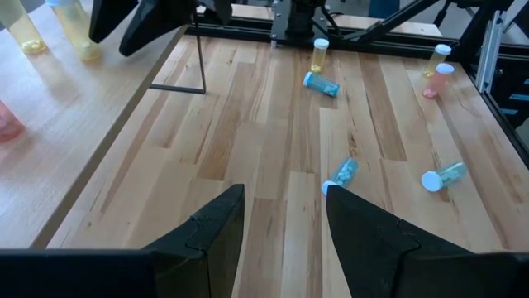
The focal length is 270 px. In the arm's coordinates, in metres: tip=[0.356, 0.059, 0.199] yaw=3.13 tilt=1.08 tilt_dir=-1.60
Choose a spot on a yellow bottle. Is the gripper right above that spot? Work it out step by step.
Yellow bottle: pixel (15, 20)
Going straight down, the gripper lands: below the picture
Error right in the picture ≈ -0.259 m
Error up in the picture ≈ 0.214 m
Picture right, in the arm's axes = (cos(yaw), sin(yaw)) = (cos(3.13), sin(3.13)) = (-1.000, 0.012)
Picture up, in the arm's axes = (-sin(yaw), cos(yaw)) = (-0.012, -1.000)
Move = error right · picture right + error up · picture up = -0.259 · (-1.000, 0.012) + 0.214 · (-0.012, -1.000) = (0.256, -0.217) m
New position = tip + move = (0.356, 0.059) + (0.256, -0.217) = (0.612, -0.158) m
Distance to move = √(0.256² + (-0.217)²) = 0.336 m
Lined up (within 0.02 m)? 0.336 ≥ 0.02, so no
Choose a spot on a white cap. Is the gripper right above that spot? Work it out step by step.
White cap: pixel (432, 181)
Going straight down, the gripper lands: below the picture
Error right in the picture ≈ 0.220 m
Error up in the picture ≈ 0.150 m
Picture right, in the arm's axes = (cos(yaw), sin(yaw)) = (cos(3.13), sin(3.13)) = (-1.000, 0.012)
Picture up, in the arm's axes = (-sin(yaw), cos(yaw)) = (-0.012, -1.000)
Move = error right · picture right + error up · picture up = 0.220 · (-1.000, 0.012) + 0.150 · (-0.012, -1.000) = (-0.222, -0.147) m
New position = tip + move = (0.356, 0.059) + (-0.222, -0.147) = (0.134, -0.088) m
Distance to move = √((-0.222)² + (-0.147)²) = 0.266 m
Lined up (within 0.02 m)? 0.266 ≥ 0.02, so no
